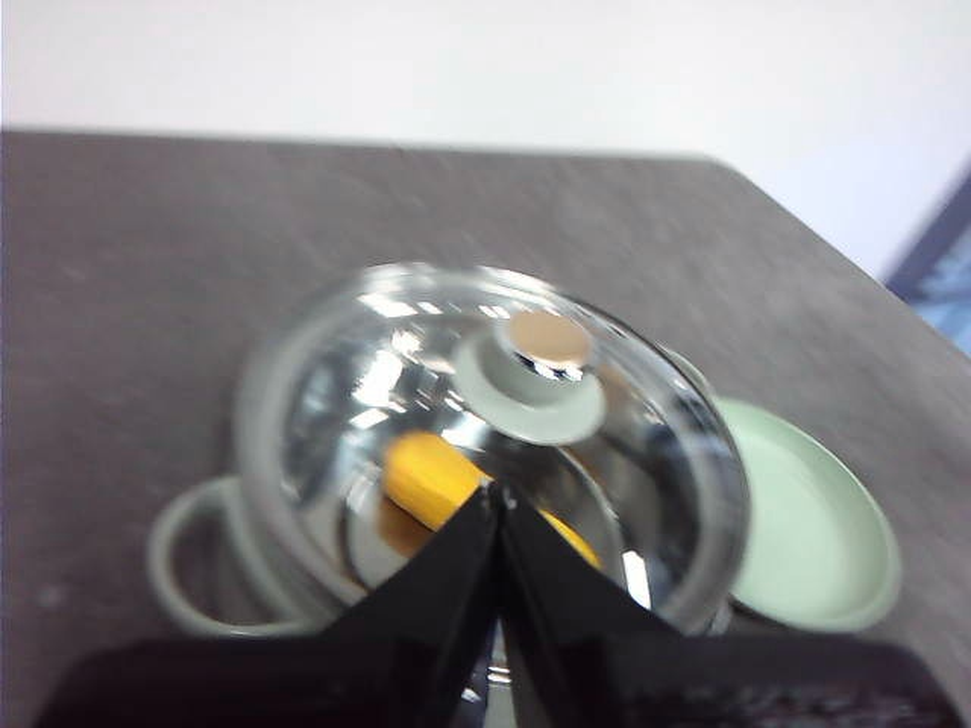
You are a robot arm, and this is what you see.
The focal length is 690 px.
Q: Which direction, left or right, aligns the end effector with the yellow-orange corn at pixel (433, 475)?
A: left
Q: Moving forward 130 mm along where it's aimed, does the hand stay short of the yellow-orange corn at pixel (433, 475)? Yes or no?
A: Yes.
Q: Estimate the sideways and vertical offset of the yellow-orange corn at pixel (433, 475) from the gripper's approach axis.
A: Left by 32 mm, down by 102 mm.
